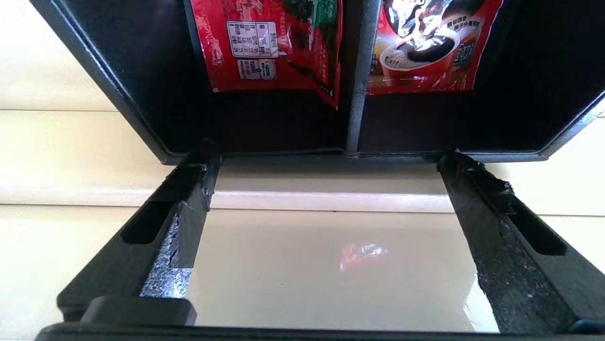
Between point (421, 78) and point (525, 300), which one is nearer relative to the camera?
point (525, 300)

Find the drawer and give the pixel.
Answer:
(331, 265)

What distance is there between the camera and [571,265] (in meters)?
0.072

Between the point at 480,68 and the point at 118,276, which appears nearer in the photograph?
the point at 118,276

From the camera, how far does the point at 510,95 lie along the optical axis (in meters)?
0.164

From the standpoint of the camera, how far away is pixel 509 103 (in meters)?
0.165

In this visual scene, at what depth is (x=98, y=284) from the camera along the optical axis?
0.064 m

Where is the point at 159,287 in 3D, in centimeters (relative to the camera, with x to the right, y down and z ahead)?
(-3.4, 2.7, 7.2)

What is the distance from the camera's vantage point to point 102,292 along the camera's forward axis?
62 millimetres

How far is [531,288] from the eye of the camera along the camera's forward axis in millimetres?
73

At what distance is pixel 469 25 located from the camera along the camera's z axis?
0.160 metres

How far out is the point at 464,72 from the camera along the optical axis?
0.580 feet

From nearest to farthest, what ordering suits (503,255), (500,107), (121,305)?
(121,305) → (503,255) → (500,107)

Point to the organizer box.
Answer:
(283,123)

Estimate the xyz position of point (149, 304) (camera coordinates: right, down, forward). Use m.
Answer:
(-0.031, 0.026, 0.060)

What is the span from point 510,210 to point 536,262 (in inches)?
0.81

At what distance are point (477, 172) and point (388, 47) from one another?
8.8 cm

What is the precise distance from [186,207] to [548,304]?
0.095m

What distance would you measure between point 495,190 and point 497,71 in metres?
0.109
